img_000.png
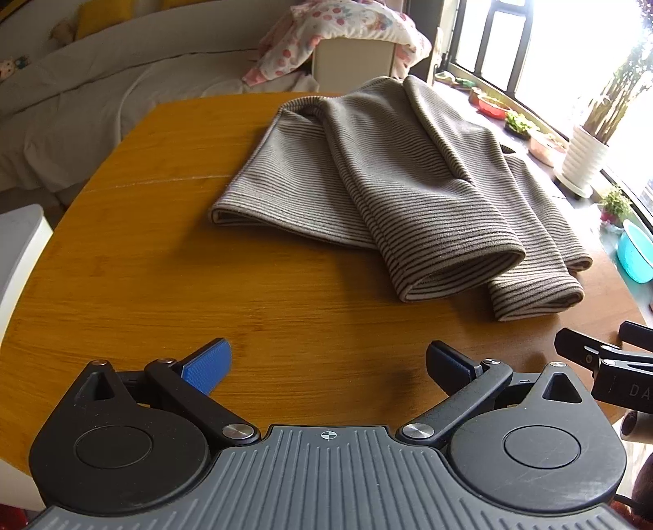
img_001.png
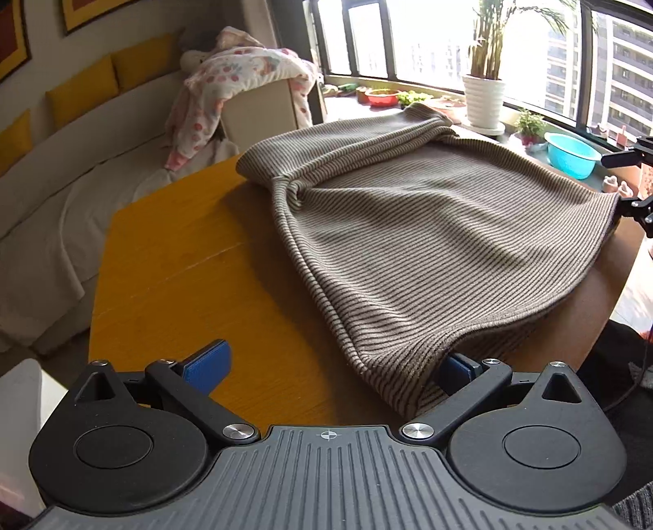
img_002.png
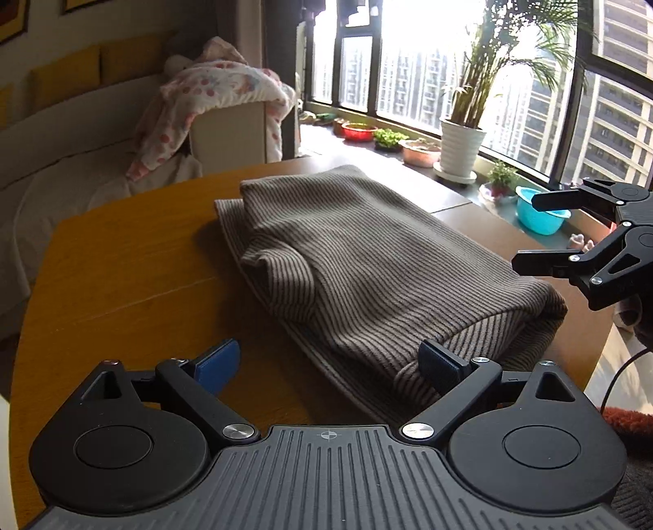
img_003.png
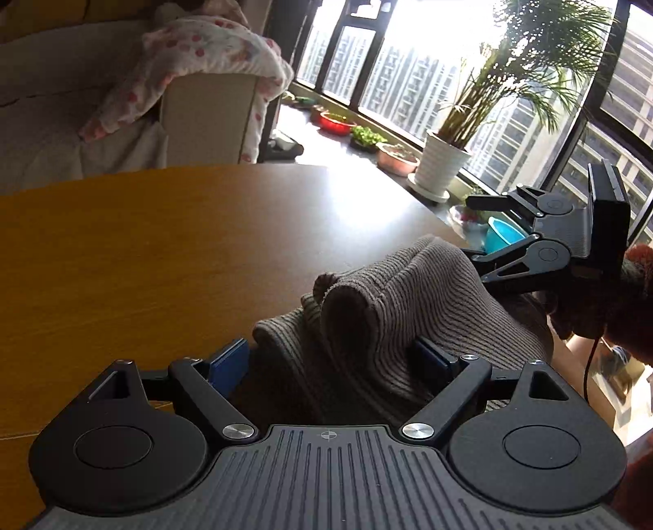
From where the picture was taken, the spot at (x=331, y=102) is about two thousand eight hundred thirty-four millimetres away.
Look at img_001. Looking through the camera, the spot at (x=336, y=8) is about two thousand six hundred twenty-one millimetres away.
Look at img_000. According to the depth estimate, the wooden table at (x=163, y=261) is one hundred ninety-two millimetres from the camera.
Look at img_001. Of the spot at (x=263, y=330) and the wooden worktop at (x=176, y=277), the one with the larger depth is the wooden worktop at (x=176, y=277).
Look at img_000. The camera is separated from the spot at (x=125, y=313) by one hundred sixty-three millimetres.
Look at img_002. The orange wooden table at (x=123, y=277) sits two hundred forty-eight millimetres from the camera.
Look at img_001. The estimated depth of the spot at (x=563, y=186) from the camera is two hundred sixty-three millimetres.
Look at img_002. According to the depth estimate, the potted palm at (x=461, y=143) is one thousand seven hundred sixteen millimetres from the camera.
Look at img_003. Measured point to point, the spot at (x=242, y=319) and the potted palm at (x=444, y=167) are one thousand eight hundred eighty-one millimetres apart.
